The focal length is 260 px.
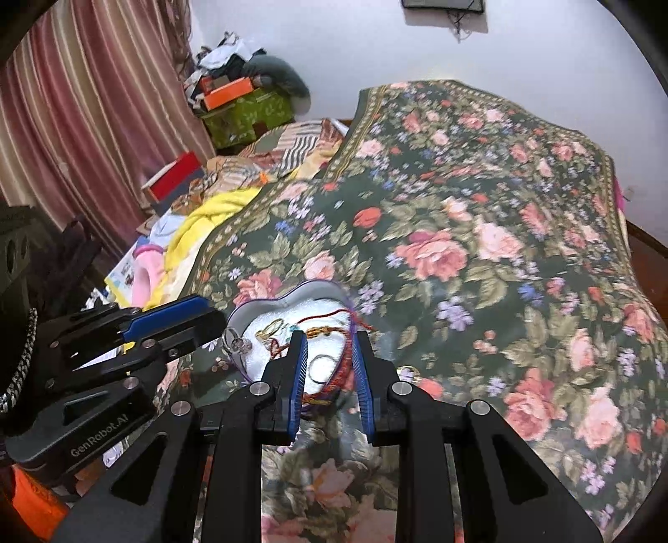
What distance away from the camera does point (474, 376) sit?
0.16 m

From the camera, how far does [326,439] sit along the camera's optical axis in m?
0.16

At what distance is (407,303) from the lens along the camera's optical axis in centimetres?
19.9

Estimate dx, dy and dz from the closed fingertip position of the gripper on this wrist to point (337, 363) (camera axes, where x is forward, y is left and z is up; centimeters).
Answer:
(3.5, -0.7, -2.1)

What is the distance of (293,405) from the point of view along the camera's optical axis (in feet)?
0.24

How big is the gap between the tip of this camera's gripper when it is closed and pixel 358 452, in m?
0.09

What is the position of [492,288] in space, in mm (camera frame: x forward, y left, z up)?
(175, -134, -10)

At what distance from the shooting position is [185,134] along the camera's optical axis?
135.2 centimetres

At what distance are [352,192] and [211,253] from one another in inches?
7.42

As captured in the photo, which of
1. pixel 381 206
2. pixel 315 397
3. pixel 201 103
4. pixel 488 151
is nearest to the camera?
pixel 315 397

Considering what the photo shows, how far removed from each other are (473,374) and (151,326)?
0.724 feet

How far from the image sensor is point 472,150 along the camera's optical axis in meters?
0.42

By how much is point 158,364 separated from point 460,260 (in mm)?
227

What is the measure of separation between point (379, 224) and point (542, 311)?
0.572 feet

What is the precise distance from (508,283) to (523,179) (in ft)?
1.08

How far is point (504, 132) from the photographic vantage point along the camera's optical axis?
0.43 metres

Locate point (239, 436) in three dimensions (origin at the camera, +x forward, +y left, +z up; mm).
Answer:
(57, 23, -43)

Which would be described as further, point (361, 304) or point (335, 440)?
point (361, 304)

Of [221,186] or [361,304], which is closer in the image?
[361,304]

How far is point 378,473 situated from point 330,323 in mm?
117

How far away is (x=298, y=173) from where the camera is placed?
54.2 cm

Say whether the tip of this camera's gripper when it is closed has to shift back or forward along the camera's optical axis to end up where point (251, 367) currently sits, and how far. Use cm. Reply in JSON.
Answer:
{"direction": "forward", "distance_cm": 5.3}

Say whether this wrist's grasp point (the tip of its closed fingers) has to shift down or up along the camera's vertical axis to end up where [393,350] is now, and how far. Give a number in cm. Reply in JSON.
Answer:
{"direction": "down", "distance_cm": 2.1}

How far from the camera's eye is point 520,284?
0.560 feet

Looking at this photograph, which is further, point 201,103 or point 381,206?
point 201,103

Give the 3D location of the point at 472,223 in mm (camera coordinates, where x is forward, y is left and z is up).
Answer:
(227, -149, 53)

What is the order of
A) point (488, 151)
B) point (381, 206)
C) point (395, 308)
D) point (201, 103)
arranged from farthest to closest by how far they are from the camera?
point (201, 103)
point (488, 151)
point (381, 206)
point (395, 308)
